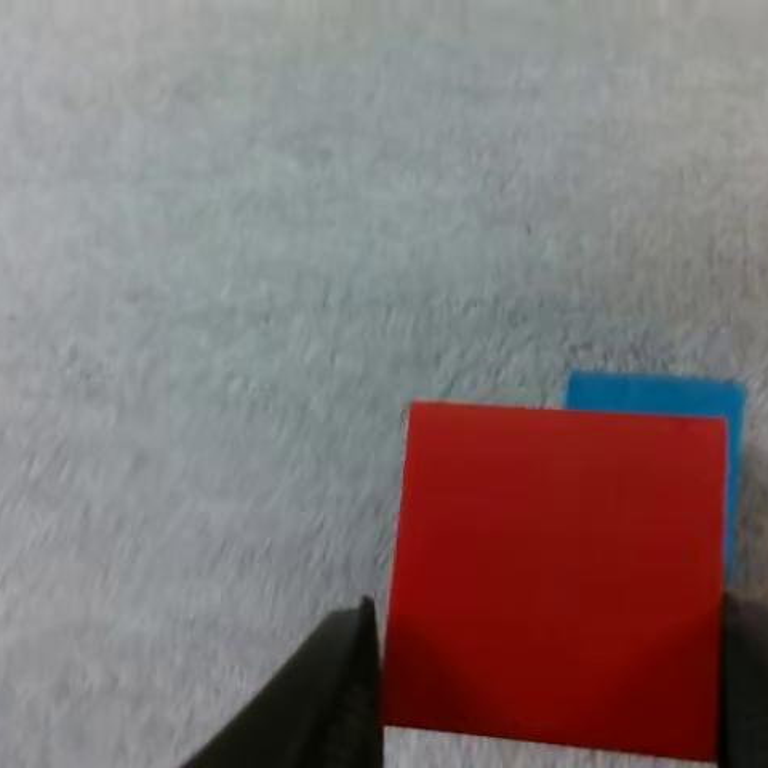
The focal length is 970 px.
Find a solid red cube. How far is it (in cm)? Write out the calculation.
Position in the image: (557, 583)
Opposite edges: (394, 571), (720, 590)
Span in pixels = sqrt((720 - 394)^2 + (590 - 571)^2) = 327 px
Real span ≈ 3.9 cm
Distance from the camera = focal length * real span / span in pixels = 970 * 3.9 / 327 = 11.6 cm
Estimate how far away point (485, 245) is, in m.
0.28
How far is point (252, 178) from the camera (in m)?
0.31
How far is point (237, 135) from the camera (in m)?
0.32
